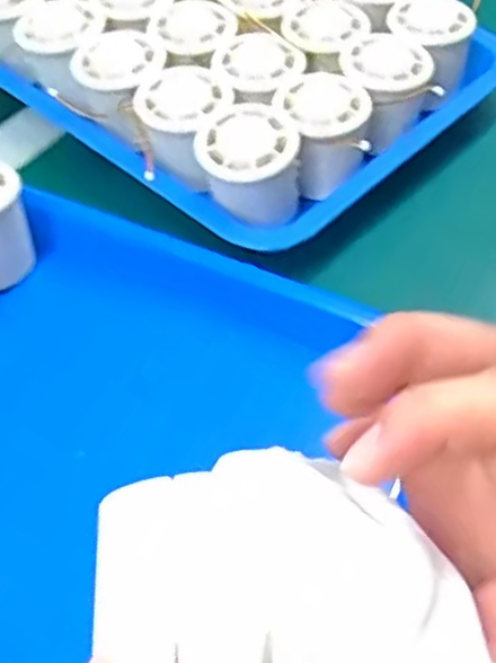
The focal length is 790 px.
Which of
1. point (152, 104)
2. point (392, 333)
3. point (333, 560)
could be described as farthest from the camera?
point (152, 104)

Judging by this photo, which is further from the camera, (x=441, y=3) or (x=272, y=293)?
(x=441, y=3)

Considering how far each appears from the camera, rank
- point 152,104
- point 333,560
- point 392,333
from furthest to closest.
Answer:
point 152,104 > point 392,333 > point 333,560

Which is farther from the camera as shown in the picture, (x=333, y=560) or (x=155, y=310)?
(x=155, y=310)

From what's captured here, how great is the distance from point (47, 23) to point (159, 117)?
12.0 centimetres

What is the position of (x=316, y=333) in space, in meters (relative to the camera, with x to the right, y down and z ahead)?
(0.036, 0.001, 0.419)

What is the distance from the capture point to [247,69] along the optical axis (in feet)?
1.60

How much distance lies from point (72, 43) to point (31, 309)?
0.18 meters

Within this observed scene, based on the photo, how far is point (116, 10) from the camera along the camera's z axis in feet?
1.76

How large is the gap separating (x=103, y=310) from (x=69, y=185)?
15.0 centimetres

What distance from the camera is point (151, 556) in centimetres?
18.0

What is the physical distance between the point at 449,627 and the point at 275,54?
40.4 cm

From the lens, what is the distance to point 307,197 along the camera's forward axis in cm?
49.3

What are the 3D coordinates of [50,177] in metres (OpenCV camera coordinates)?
(-0.135, -0.106, 0.561)

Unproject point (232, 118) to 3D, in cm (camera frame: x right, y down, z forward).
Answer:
(-0.8, -12.1, 45.4)

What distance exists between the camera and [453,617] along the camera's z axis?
0.542ft

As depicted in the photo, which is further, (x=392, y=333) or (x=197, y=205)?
(x=197, y=205)

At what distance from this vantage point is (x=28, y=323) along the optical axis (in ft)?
1.48

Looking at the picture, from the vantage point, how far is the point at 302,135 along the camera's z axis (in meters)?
0.45

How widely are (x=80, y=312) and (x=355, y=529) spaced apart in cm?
30.3

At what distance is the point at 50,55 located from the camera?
1.691ft

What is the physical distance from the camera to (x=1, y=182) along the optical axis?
44.0 cm

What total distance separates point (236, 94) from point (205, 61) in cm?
4.4
